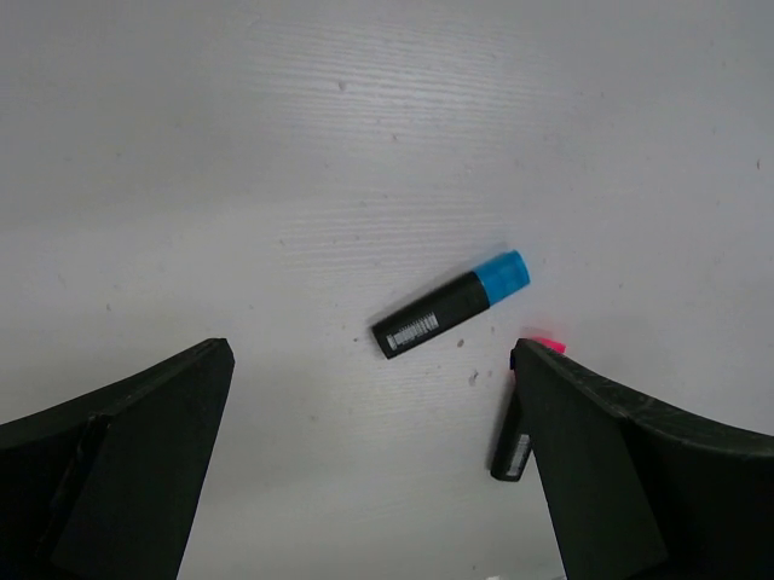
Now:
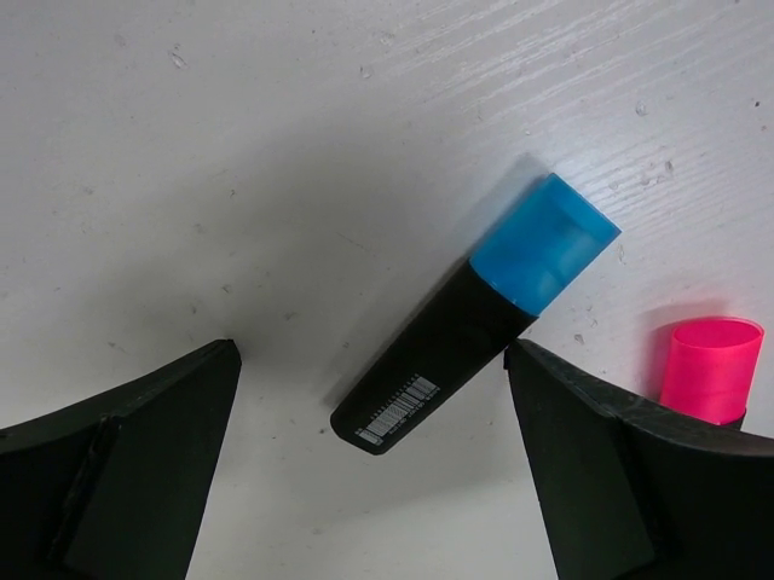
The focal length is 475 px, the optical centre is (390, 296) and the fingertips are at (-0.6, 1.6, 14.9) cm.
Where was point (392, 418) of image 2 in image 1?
[409, 335]
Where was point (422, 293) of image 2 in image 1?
[427, 279]
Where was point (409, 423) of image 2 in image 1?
[415, 341]
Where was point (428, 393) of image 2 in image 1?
[432, 325]
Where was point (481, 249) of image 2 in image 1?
[480, 268]
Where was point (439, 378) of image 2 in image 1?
[441, 319]
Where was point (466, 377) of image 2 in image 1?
[453, 324]
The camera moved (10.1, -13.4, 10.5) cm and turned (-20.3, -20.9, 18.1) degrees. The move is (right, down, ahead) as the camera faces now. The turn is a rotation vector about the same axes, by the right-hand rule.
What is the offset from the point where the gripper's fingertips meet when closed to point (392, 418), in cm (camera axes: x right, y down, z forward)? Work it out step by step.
Match in image 1: (409, 335)
Lens distortion: small
Corrected for the turn = (409, 335) rotated by (20.3, 20.9, -18.1) degrees = (581, 120)
Shift in y = 120 - 418 = -298 px
Pixels from centre = 120 - 296 = -176 px
Depth = (focal length * move down - pixels from centre * move ahead) / shift = (475 * (-13.4) - (-176) * 10.5) / (-298) = (-6365 - (-1848)) / (-298) = -4517 / (-298) = 15.2 cm
Right of the camera = (x - centre x) * depth / focal length = (392 - 390) * 15.2 / 475 = 0.1 cm
Down from the camera = (y - centre y) * depth / focal length = (418 - 296) * 15.2 / 475 = 3.9 cm
Offset = (right, down, depth) - fingertips = (0.1, 3.9, 15.2) - (-0.6, 1.6, 14.9) = (0.7, 2.3, 0.3) cm
Would closing now pinch that exact spot? maybe
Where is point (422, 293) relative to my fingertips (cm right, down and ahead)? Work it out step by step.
Match in image 1: (427, 279)
Lens distortion: small
Corrected for the turn = (427, 279) rotated by (20.3, 20.9, -18.1) degrees = (587, 46)
Shift in y = 46 - 293 = -247 px
Pixels from centre = 46 - 296 = -250 px
Depth = (focal length * move down - pixels from centre * move ahead) / shift = (475 * (-13.4) - (-250) * 10.5) / (-247) = (-6365 - (-2625)) / (-247) = -3740 / (-247) = 15.1 cm
Right of the camera = (x - centre x) * depth / focal length = (422 - 390) * 15.1 / 475 = 1.0 cm
Down from the camera = (y - centre y) * depth / focal length = (293 - 296) * 15.1 / 475 = -0.1 cm
Offset = (right, down, depth) - fingertips = (1.0, -0.1, 15.1) - (-0.6, 1.6, 14.9) = (1.6, -1.7, 0.2) cm
Would closing now pinch that exact spot? maybe
